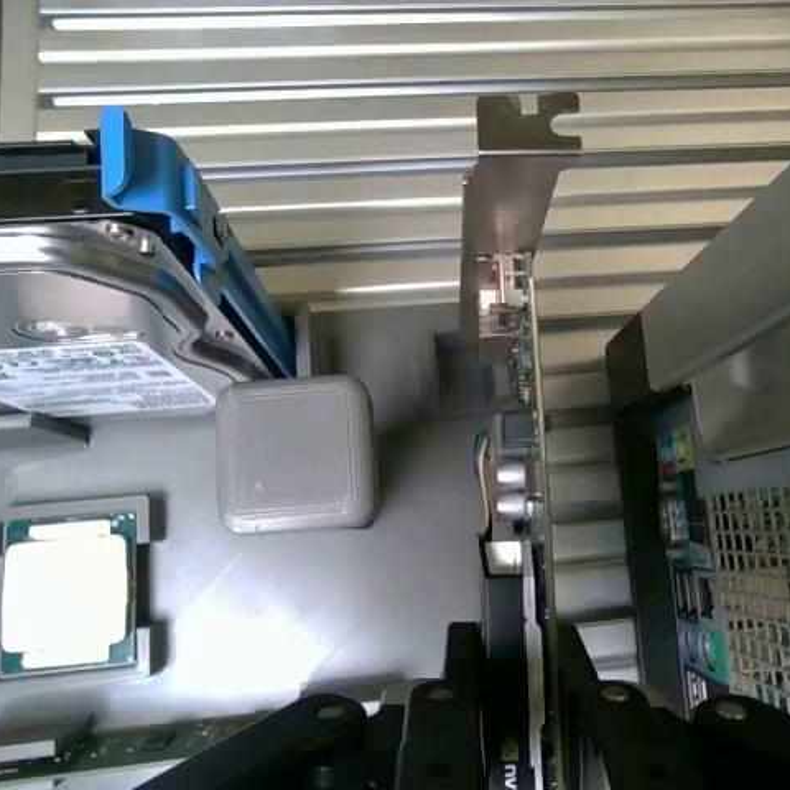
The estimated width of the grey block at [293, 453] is 30 mm.
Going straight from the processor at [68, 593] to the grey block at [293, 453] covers 166 mm.
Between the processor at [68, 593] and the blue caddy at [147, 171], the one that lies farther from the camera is the processor.
